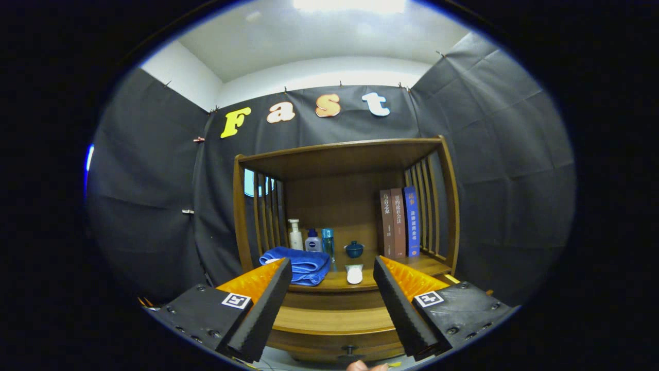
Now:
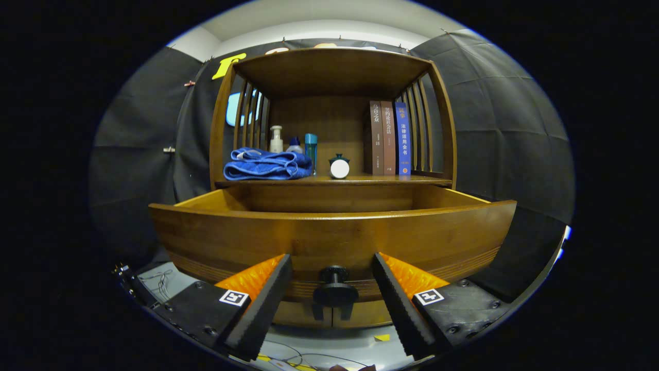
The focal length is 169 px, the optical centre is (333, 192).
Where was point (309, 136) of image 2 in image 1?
[325, 231]
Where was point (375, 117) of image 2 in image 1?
[386, 209]
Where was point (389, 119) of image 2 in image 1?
[399, 208]
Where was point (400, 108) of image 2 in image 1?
[410, 193]
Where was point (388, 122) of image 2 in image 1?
[399, 211]
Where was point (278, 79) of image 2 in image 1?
[288, 170]
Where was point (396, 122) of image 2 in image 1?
[406, 209]
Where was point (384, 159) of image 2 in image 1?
[395, 246]
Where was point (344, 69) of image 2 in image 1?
[352, 160]
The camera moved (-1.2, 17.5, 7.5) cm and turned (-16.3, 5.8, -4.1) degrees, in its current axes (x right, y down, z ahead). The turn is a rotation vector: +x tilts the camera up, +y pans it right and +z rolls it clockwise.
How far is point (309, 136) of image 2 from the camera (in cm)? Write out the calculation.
Same point in image 1: (325, 231)
Lens distortion: too large to triangulate
Estimated depth ≈ 48.2 cm
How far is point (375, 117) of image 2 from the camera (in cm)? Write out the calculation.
Same point in image 1: (386, 209)
Lens distortion: too large to triangulate
Estimated depth ≈ 45.0 cm
